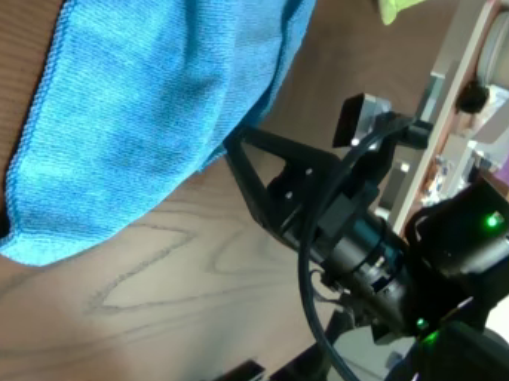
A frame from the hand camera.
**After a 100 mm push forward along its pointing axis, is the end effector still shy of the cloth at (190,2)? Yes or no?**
yes

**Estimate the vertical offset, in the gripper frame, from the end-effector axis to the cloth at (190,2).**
39 mm up

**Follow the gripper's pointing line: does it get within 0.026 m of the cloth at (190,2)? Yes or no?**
no

